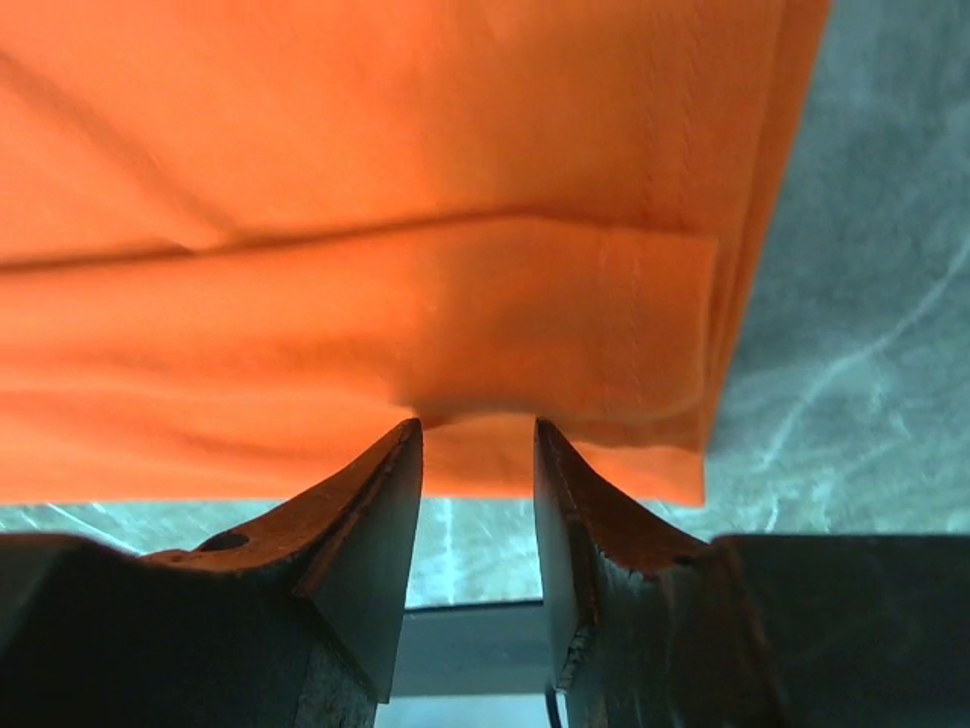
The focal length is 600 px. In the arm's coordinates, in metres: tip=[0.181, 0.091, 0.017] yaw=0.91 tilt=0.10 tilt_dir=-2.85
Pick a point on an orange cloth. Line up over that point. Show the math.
Orange cloth: at (300, 223)
Where the gripper would land: (477, 422)
Offset right in the image ≈ -0.035 m
Offset up in the image ≈ 0.054 m
Image right, in the arm's axes = (cos(yaw), sin(yaw)) = (cos(0.91), sin(0.91)) = (0.614, 0.790)
Image up, in the arm's axes = (-sin(yaw), cos(yaw)) = (-0.790, 0.614)
Move = offset right · image right + offset up · image up = -0.035 · (0.614, 0.790) + 0.054 · (-0.790, 0.614) = (-0.064, 0.006) m
New position = tip + move = (0.181, 0.091) + (-0.064, 0.006) = (0.117, 0.097) m
Length of the move = √((-0.064)² + 0.006²) = 0.064 m
Lined up already (within 0.02 m)? 0.064 ≥ 0.02, so no
